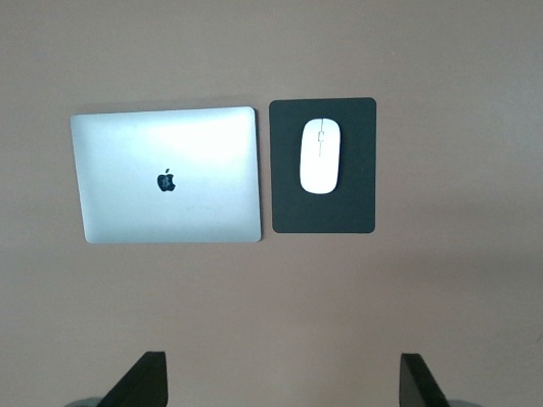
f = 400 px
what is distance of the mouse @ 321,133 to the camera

The depth is 0.596 m.

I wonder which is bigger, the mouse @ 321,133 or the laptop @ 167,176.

In real life, the laptop.

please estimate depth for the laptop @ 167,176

That's 0.633 m.

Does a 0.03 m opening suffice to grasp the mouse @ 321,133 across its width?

no

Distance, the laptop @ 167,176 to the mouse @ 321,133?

It's about 0.256 m.

